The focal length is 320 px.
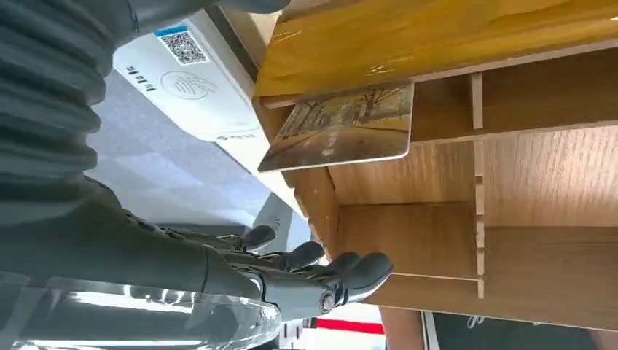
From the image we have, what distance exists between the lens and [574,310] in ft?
0.611

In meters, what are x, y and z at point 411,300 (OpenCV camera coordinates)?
(0.073, 0.088, 0.224)

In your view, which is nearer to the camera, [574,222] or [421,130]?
[421,130]

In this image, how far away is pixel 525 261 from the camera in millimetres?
208

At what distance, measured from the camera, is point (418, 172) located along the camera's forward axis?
0.214 metres

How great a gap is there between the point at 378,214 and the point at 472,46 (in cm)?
14.4

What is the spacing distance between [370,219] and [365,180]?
3.1cm

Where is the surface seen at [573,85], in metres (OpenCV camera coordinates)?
(0.108, -0.038, 0.128)

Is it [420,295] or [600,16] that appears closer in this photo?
[600,16]

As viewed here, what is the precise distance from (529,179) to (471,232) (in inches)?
1.88

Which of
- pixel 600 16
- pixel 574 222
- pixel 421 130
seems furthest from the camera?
pixel 574 222

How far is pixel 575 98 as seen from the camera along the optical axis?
12.5cm

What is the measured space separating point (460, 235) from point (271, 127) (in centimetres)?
14.4

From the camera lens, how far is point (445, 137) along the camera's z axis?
0.457 ft

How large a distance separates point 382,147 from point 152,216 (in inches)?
148.98

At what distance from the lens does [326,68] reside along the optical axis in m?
0.149

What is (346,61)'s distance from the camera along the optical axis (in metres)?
0.145

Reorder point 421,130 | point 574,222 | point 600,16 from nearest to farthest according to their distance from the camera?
point 600,16 < point 421,130 < point 574,222

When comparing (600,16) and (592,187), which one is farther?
(592,187)

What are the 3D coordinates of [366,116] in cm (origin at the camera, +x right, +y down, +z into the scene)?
(2.2, -2.3, 12.1)

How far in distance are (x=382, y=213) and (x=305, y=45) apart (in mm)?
135

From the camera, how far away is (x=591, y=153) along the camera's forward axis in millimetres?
172

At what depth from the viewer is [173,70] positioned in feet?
0.704
